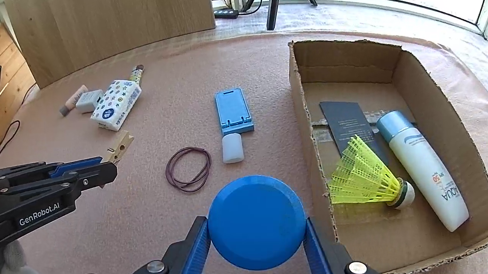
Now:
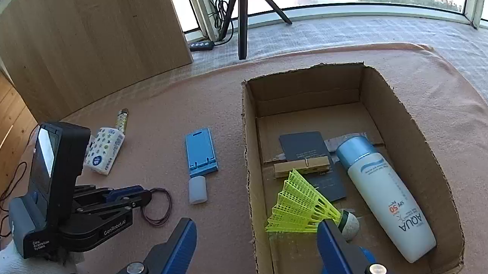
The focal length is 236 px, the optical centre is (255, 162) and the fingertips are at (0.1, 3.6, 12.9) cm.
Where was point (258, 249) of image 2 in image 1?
[317, 212]
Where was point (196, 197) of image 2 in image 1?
[231, 156]
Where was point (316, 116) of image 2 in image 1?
[353, 89]
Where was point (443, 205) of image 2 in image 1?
[475, 181]
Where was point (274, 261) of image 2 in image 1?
[335, 225]
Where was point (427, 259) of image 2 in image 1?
[458, 232]
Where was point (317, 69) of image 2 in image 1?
[360, 44]
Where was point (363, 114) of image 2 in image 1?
[395, 94]
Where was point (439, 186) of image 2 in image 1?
[473, 163]
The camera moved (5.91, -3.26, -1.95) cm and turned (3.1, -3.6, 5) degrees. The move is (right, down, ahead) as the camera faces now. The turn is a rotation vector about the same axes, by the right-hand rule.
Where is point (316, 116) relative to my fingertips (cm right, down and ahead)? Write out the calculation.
Same point in image 1: (353, 89)
Lens distortion: too large to triangulate
Depth ≈ 30.2 cm
Right of the camera ≈ 8.0 cm
Down from the camera ≈ -6.2 cm
Offset = (right, down, depth) - fingertips = (8.0, -6.2, 30.2) - (0.1, 3.6, 12.9) = (7.9, -9.8, 17.3) cm
Would closing now pinch that exact spot? no
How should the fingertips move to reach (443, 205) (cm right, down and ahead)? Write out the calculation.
Same point in image 1: (475, 181)
Lens distortion: too large to triangulate
Depth ≈ 15.7 cm
Right of the camera ≈ 16.6 cm
Down from the camera ≈ 3.8 cm
Offset = (right, down, depth) - fingertips = (16.6, 3.8, 15.7) - (0.1, 3.6, 12.9) = (16.5, 0.2, 2.8) cm
Would closing now pinch that exact spot? no
